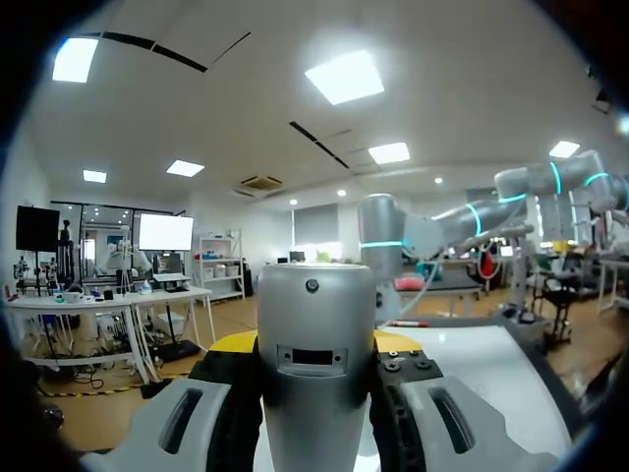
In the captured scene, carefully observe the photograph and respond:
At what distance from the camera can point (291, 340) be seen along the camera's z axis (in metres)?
0.07

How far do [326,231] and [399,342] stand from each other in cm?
534.4

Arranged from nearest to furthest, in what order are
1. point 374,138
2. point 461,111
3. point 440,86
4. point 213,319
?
point 440,86 < point 461,111 < point 374,138 < point 213,319

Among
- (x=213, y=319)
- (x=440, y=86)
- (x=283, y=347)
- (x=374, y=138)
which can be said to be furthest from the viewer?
(x=213, y=319)

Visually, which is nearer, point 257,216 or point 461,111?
point 461,111

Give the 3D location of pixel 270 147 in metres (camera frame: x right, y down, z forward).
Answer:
(-0.729, -1.423, 2.827)

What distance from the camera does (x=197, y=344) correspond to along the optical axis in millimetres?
1864

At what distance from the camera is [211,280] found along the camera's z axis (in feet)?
13.19

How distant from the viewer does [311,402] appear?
0.07m

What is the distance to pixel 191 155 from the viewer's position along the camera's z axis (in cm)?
260.8

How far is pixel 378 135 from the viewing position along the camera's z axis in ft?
8.47

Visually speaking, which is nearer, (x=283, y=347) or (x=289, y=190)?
(x=283, y=347)

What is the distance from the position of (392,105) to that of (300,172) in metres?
2.31

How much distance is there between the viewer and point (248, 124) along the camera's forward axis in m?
2.17

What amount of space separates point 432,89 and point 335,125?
4.303 ft

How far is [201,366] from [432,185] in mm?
5051

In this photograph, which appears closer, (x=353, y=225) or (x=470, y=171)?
(x=470, y=171)

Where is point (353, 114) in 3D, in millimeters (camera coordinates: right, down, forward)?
(404, -1540, 2130)

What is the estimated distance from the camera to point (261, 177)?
3.94 meters

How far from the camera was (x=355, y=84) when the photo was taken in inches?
59.70

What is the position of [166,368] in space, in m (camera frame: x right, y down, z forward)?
(-1.459, 1.194, 1.309)

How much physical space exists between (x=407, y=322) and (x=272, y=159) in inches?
127.10

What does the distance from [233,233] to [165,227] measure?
10.790 feet
